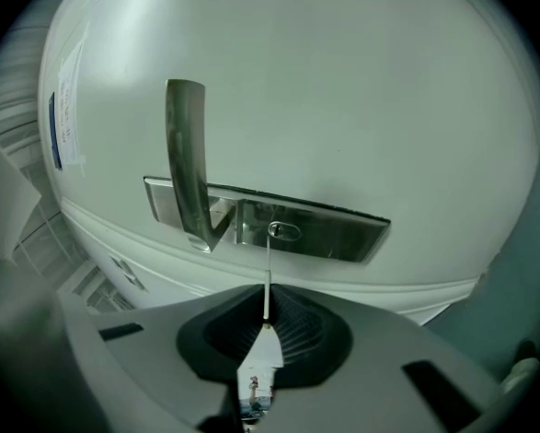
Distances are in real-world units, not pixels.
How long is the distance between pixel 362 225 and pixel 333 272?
3.77 inches

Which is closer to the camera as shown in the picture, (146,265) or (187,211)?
(187,211)

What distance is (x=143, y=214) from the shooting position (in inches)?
7.58

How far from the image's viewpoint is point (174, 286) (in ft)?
1.025

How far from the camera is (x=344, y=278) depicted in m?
0.204

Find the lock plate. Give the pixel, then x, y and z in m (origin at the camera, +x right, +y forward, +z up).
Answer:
(332, 233), at (0.072, 0.153, -0.020)

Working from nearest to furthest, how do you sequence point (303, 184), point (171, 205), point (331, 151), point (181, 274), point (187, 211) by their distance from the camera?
1. point (187, 211)
2. point (331, 151)
3. point (303, 184)
4. point (171, 205)
5. point (181, 274)

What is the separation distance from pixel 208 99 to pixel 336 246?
214mm

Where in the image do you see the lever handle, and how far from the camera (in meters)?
[186,162], 0.077 meters

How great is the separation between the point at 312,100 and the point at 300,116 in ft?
0.058

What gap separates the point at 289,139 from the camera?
0.385ft

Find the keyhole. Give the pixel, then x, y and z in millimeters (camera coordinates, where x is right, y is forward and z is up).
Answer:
(281, 229), at (14, 158, -15)

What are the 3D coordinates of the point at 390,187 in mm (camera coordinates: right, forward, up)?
(131, 122, 32)

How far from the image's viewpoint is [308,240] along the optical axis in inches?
6.36

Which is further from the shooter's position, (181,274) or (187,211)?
(181,274)

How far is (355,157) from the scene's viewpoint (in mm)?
115

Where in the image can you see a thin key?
(267,282)

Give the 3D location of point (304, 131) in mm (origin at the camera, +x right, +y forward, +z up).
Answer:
(31, 112, 76)

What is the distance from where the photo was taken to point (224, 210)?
149 millimetres

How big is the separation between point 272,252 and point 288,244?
0.116 feet

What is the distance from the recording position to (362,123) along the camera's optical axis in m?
0.099
